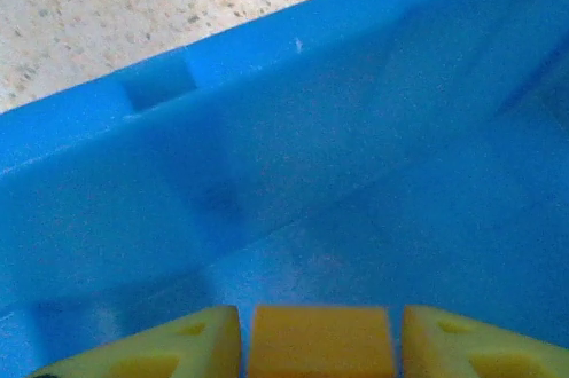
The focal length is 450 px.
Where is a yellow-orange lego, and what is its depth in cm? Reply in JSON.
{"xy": [320, 362], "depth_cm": 8.5}
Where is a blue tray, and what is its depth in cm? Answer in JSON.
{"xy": [445, 133], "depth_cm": 18.0}
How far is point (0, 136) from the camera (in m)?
0.070
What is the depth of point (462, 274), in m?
0.178
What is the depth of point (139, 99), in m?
0.075
